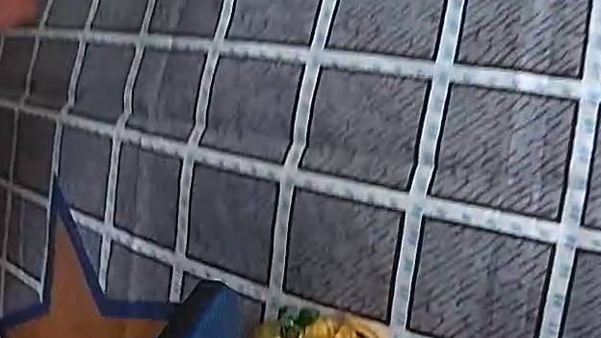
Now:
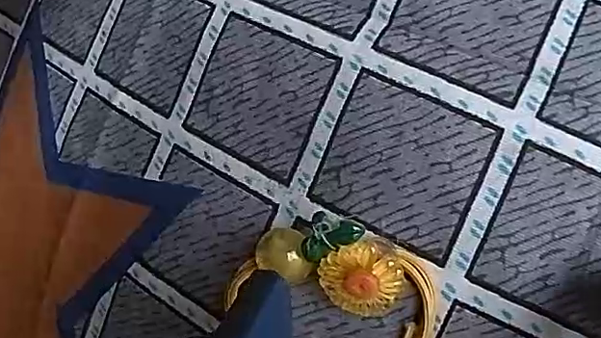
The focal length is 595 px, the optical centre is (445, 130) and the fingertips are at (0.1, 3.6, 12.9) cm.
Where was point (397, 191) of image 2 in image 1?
[341, 274]
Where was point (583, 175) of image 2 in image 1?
[473, 233]
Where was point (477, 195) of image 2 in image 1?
[398, 266]
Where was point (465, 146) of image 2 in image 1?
[380, 230]
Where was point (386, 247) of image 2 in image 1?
[341, 319]
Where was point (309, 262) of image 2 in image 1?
out of view
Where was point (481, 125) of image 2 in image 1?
[387, 212]
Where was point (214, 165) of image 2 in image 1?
[215, 281]
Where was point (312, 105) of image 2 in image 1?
[268, 221]
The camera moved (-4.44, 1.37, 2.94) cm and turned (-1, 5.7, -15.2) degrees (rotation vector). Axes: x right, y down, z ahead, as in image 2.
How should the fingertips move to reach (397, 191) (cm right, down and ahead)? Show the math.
Match in image 1: (341, 274)
Lens distortion: small
Without the rotation = (341, 274) rotated by (1, -5.7, 15.2) degrees = (246, 226)
Parallax in x = 246 - 397 = -151 px
Pixels from centre = 246 - 445 = -199 px
Depth = (focal length · move right - pixels from centre · move ahead) / parallax = (595 · (-4.44) - (-199) · 2.94) / (-151) = (-2641.8 - (-585.06)) / (-151) = -2056.74 / (-151) = 13.6 cm
Right of the camera = (x - centre x) · depth / focal length = (397 - 445) · 13.6 / 595 = -1.1 cm
Down from the camera = (y - centre y) · depth / focal length = (191 - 130) · 13.6 / 595 = 1.4 cm
From the fingertips = (right, down, depth) - fingertips = (-1.1, 1.4, 13.6) - (0.1, 3.6, 12.9) = (-1.2, -2.2, 0.7) cm
Between the fingers? no
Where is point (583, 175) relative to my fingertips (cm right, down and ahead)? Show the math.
Match in image 1: (473, 233)
Lens distortion: small
Without the rotation = (473, 233) rotated by (1, -5.7, 15.2) degrees = (388, 219)
Parallax in x = 388 - 583 = -195 px
Pixels from centre = 388 - 445 = -57 px
Depth = (focal length · move right - pixels from centre · move ahead) / parallax = (595 · (-4.44) - (-57) · 2.94) / (-195) = (-2641.8 - (-167.58)) / (-195) = -2474.22 / (-195) = 12.7 cm
Right of the camera = (x - centre x) · depth / focal length = (583 - 445) · 12.7 / 595 = 2.9 cm
Down from the camera = (y - centre y) · depth / focal length = (175 - 130) · 12.7 / 595 = 1.0 cm
From the fingertips = (right, down, depth) - fingertips = (2.9, 1.0, 12.7) - (0.1, 3.6, 12.9) = (2.8, -2.6, -0.2) cm
Between the fingers? no
